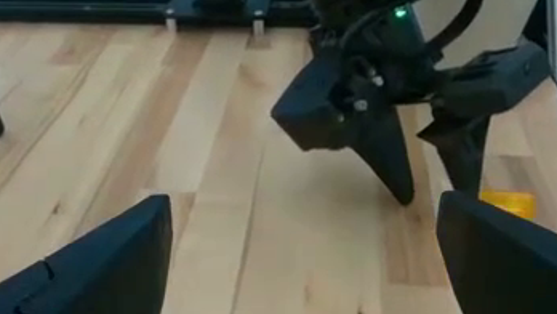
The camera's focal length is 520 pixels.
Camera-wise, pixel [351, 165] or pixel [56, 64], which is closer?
Pixel [351, 165].
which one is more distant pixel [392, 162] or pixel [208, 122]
Pixel [208, 122].
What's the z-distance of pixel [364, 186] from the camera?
403 mm.
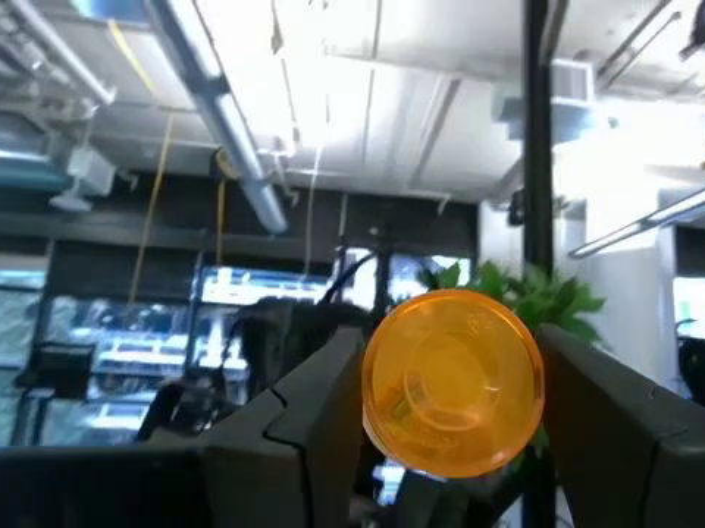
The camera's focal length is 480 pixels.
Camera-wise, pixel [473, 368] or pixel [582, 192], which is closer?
Pixel [473, 368].
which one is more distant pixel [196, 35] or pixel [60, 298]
Pixel [60, 298].
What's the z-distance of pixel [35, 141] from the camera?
3581 mm.
